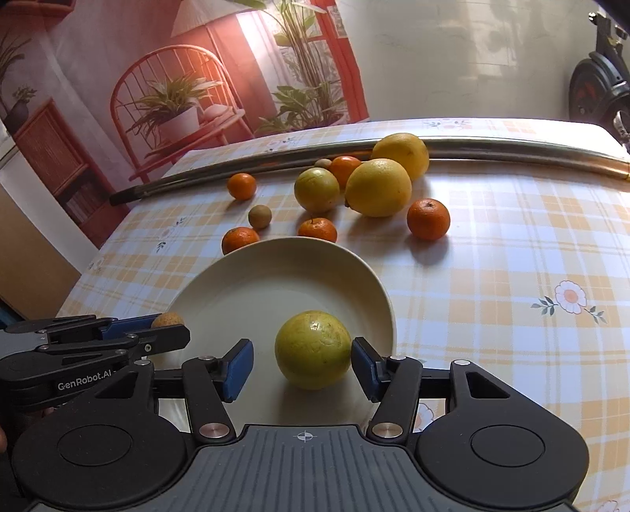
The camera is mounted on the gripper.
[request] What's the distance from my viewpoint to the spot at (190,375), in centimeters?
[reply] about 8.3 cm
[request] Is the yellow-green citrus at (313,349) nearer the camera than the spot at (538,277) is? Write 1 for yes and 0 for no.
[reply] 1
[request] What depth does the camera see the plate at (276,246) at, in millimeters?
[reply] about 258 mm
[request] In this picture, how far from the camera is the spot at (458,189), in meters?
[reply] about 0.264 m
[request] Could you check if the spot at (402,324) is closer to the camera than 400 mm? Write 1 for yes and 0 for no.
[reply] 1
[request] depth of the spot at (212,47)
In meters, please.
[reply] about 0.708 m
